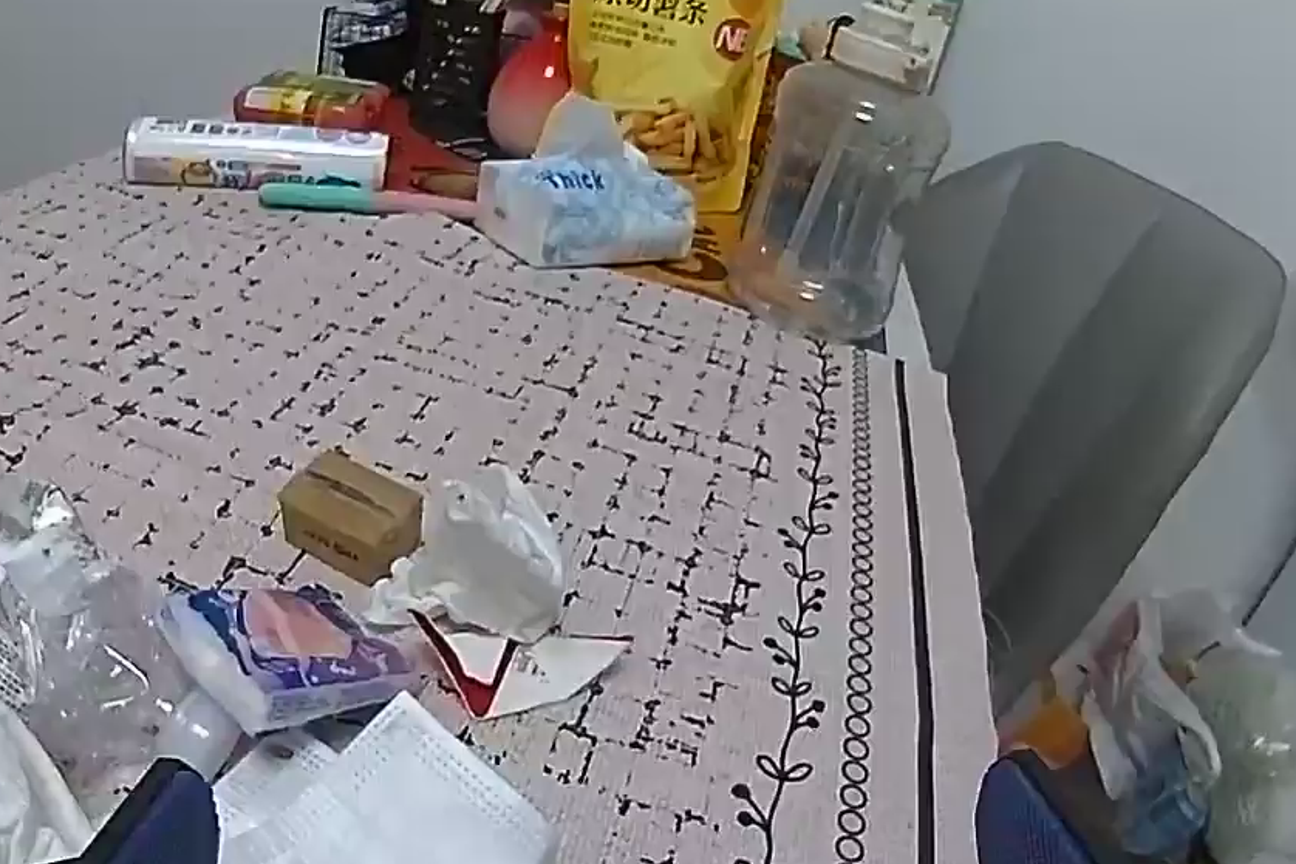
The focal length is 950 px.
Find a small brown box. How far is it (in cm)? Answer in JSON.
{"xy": [356, 517], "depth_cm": 33.7}
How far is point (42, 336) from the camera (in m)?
0.438
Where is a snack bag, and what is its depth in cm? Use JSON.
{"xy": [673, 14], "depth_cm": 71.2}
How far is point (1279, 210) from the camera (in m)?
0.875
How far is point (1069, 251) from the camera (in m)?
0.856
